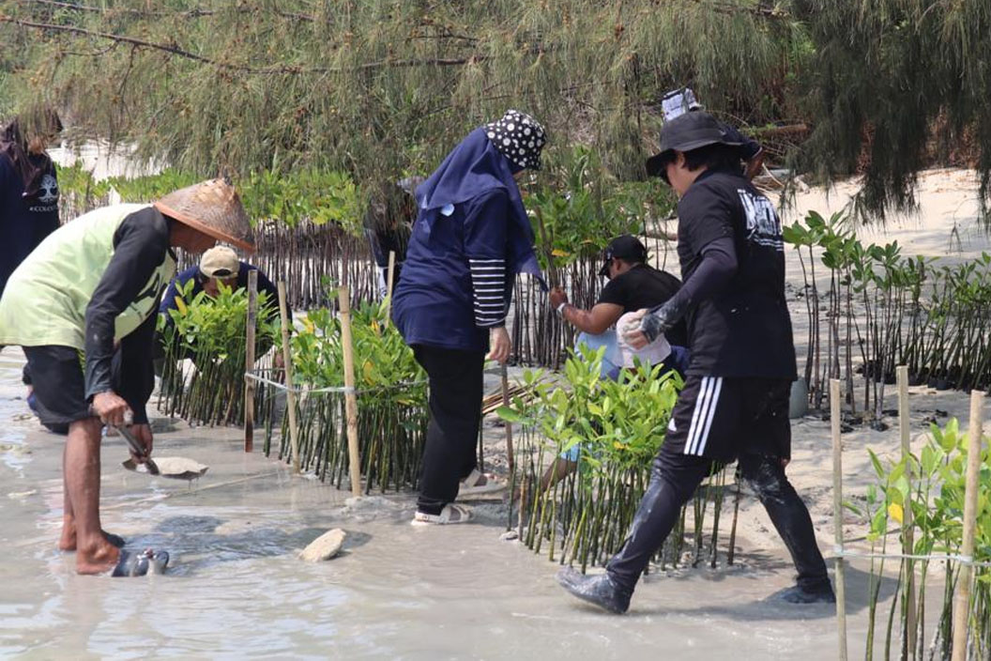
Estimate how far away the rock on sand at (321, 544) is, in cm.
450.8
